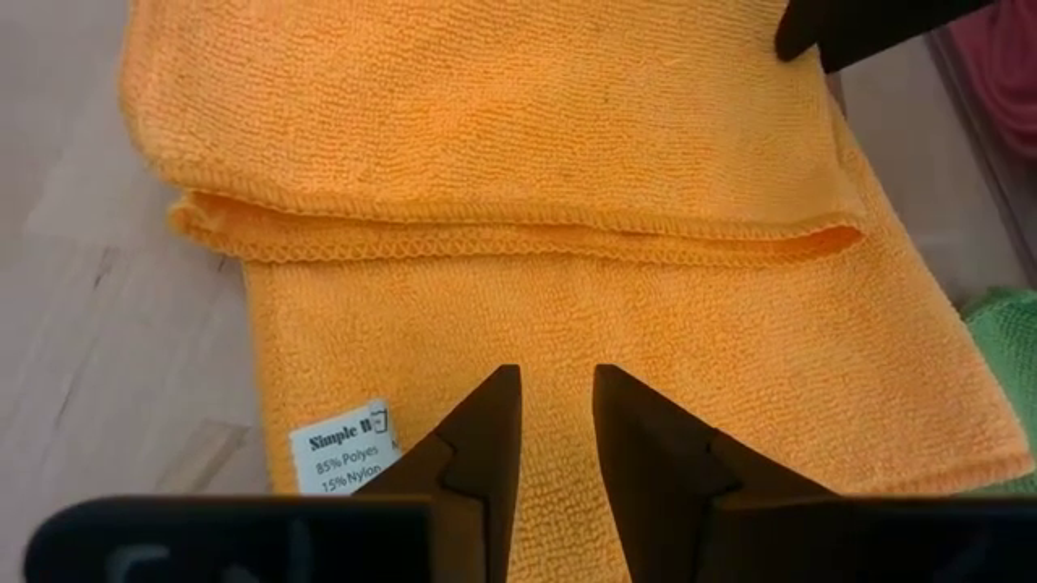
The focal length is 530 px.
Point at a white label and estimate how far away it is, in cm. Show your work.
Pixel: (349, 454)
Opposite edges: (295, 472), (395, 434)
Apparent size = √((395 - 295)² + (472 - 434)²) = 107 px
Actual size ≈ 2.2 cm
Distance from the camera = focal length · actual size / apparent size = 530 · 2.2 / 107 = 10.9 cm
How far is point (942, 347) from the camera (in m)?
0.14
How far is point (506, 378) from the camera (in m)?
0.10
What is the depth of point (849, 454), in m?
0.13
